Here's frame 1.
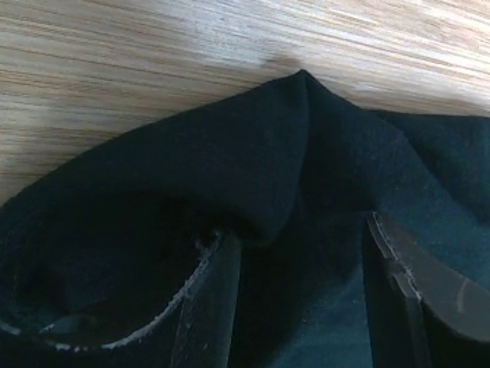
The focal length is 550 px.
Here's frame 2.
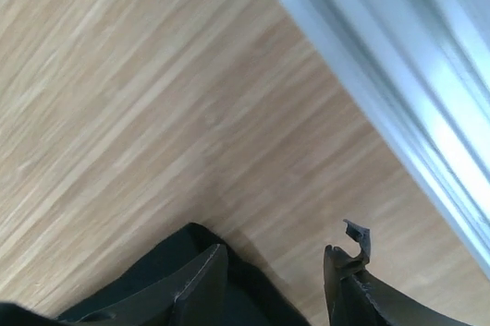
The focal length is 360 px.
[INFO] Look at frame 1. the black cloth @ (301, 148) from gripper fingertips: 19 mm.
